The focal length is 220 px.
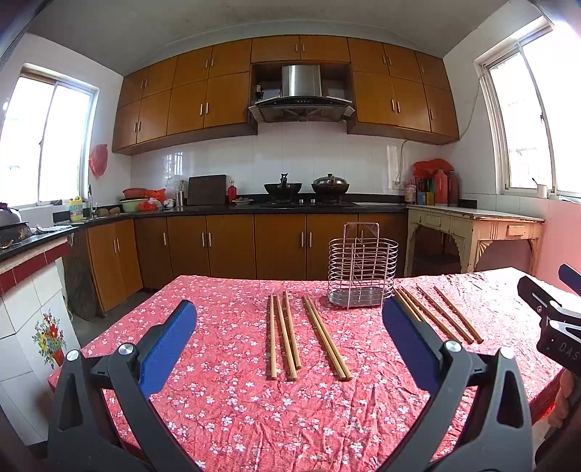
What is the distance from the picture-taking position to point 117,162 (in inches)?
74.44

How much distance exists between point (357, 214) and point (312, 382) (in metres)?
1.46

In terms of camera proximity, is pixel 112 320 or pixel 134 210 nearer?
pixel 112 320

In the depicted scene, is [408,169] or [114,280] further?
[408,169]

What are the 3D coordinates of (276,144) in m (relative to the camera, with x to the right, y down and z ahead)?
(-0.136, -0.896, 2.064)

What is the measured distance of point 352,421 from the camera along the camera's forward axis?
0.17 m

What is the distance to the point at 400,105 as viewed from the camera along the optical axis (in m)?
1.58

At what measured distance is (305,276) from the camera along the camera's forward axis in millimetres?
1686

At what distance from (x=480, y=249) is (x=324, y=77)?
2.07 metres

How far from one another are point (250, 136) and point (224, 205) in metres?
0.77

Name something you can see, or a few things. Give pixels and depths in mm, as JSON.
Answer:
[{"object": "red flowered tablecloth", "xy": [236, 418], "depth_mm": 179}]

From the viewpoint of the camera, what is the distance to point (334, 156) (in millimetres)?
2056

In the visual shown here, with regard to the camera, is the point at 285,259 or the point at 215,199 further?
the point at 215,199

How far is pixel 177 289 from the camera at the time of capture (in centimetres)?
50.7

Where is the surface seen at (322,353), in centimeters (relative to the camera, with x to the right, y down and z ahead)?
(4.9, 17.6, 30.1)

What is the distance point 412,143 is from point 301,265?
1.73 m

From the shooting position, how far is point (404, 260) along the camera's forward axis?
64.04 inches

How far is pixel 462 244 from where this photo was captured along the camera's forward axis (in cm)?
85.2
